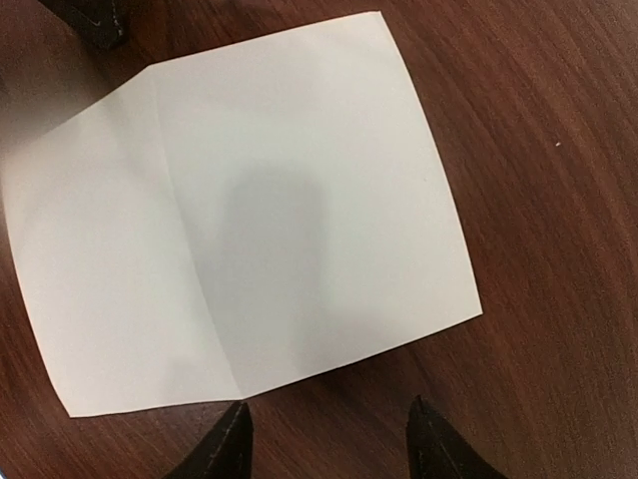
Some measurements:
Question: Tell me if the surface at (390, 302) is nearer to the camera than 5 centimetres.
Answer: No

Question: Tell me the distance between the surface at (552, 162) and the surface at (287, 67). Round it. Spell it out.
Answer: Thirteen centimetres

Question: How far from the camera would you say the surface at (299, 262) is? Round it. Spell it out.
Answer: Thirteen centimetres

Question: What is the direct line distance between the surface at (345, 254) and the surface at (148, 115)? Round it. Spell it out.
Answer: Ten centimetres

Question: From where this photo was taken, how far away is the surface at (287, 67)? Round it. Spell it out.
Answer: Thirteen centimetres

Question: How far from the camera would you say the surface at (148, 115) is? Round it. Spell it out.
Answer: Thirteen centimetres

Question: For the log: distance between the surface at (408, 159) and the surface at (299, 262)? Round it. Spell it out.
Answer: Six centimetres

